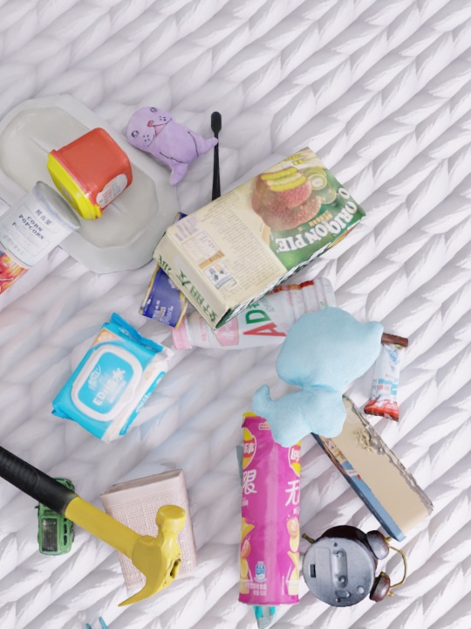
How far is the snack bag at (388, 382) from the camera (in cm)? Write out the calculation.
Endpoints: (400, 336), (380, 416)
Actual span ≈ 10.0 cm
Span in pixels = √((400 − 380)² + (416 − 336)²) = 82 px
Focal length ≈ 800 px
Depth = focal length × actual span / span in pixels = 800 × 10.0 / 82 = 97.6 cm
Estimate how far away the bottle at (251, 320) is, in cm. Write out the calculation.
Endpoints: (174, 346), (335, 298)
Actual span ≈ 20.1 cm
Span in pixels = √((335 − 174)² + (346 − 298)²) = 168 px
Depth = focal length × actual span / span in pixels = 800 × 20.1 / 168 = 95.7 cm
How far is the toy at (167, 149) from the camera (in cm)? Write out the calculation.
Endpoints: (137, 110), (191, 163)
Actual span ≈ 9.5 cm
Span in pixels = √((191 − 137)² + (163 − 110)²) = 76 px
Depth = focal length × actual span / span in pixels = 800 × 9.5 / 76 = 100.0 cm
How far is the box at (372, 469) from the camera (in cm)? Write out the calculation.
Endpoints: (343, 398), (431, 513)
Actual span ≈ 16.6 cm
Span in pixels = √((431 − 343)² + (513 − 398)²) = 145 px
Depth = focal length × actual span / span in pixels = 800 × 16.6 / 145 = 91.6 cm
